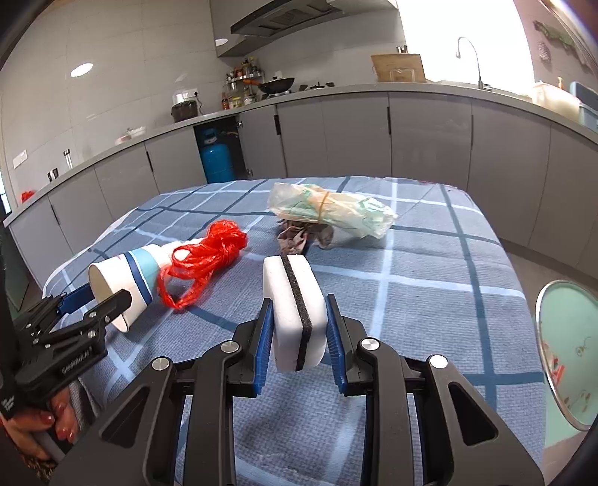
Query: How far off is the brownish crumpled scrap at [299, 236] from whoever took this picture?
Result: 11.2 inches
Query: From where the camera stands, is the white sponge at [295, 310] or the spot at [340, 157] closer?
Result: the white sponge at [295, 310]
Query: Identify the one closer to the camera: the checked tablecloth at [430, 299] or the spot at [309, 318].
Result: the spot at [309, 318]
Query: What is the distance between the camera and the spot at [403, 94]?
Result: 33.7 inches
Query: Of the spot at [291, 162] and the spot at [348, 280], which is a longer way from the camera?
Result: the spot at [291, 162]
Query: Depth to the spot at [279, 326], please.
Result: 4.0 inches
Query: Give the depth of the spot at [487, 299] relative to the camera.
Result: 6.7 inches
